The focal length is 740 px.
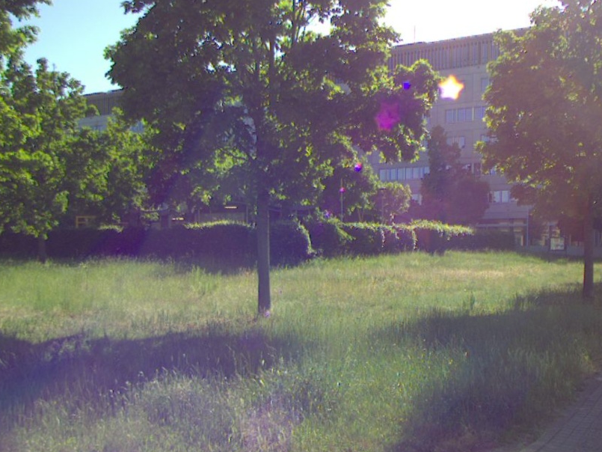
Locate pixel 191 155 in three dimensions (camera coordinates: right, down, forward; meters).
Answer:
(-2.27, -1.39, 15.34)

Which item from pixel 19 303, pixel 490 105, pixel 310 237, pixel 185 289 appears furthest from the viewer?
pixel 310 237

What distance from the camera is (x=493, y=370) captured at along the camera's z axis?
744cm

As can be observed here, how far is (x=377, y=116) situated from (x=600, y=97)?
731 cm

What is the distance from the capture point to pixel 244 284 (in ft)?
75.4

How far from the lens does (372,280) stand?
26008 millimetres

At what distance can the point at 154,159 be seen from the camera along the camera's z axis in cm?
1525

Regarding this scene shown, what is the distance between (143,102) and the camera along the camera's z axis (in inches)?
516

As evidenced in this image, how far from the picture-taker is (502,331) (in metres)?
10.3

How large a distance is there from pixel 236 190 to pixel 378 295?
7.42 metres

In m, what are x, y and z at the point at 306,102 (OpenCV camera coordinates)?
(0.10, -2.09, 13.16)

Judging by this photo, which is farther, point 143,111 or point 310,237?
point 310,237

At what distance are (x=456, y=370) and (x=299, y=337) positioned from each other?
3.30 m

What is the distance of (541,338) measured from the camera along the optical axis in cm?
901

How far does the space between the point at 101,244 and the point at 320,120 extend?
32664 mm

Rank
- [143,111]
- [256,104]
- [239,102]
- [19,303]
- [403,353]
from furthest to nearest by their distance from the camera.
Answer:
1. [19,303]
2. [239,102]
3. [256,104]
4. [143,111]
5. [403,353]

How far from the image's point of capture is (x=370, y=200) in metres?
54.7

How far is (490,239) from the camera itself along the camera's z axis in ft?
208

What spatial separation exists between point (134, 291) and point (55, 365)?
1224cm

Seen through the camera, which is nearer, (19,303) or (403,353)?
(403,353)

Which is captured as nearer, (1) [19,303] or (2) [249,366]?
(2) [249,366]

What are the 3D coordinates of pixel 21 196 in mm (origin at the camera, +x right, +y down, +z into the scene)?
(-12202, -1236, 32315)

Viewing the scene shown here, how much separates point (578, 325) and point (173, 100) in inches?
291
